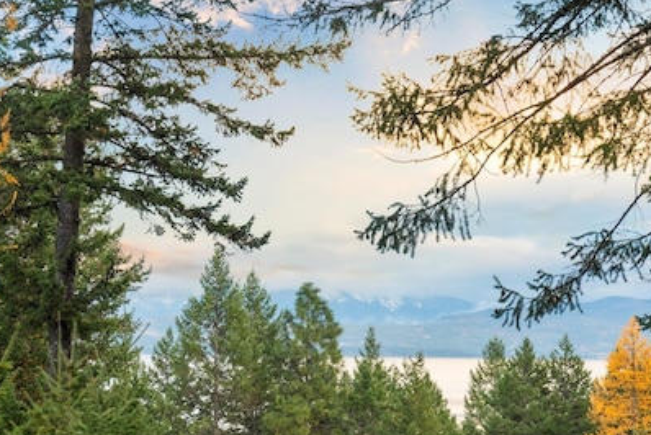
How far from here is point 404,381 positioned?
116 feet

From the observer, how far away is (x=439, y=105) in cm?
802

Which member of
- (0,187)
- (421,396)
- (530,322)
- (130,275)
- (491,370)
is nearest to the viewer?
(530,322)

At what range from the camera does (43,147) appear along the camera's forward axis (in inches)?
566

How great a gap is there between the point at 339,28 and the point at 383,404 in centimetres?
2532

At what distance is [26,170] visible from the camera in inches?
471

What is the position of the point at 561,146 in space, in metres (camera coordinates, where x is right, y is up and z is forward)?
(2.48, 0.74, 7.64)

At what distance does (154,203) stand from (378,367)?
23923mm

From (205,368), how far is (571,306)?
25.6 meters

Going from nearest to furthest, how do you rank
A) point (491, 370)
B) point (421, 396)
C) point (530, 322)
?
point (530, 322)
point (421, 396)
point (491, 370)

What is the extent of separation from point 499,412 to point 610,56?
3291 centimetres

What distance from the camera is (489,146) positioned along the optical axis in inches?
308

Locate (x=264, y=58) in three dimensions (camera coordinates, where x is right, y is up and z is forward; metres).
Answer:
(-1.09, 2.82, 13.08)

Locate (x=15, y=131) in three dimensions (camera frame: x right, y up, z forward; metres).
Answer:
(-5.06, 1.39, 11.96)

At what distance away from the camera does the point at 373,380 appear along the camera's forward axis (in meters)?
32.8

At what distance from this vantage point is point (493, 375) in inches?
1899

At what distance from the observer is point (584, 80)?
778 cm

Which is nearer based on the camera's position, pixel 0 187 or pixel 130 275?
pixel 0 187

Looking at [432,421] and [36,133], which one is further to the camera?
[432,421]

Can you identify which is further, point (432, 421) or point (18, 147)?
point (432, 421)

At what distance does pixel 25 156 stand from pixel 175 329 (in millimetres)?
22375

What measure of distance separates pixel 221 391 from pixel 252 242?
65.1 ft

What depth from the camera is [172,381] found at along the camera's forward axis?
1301 inches
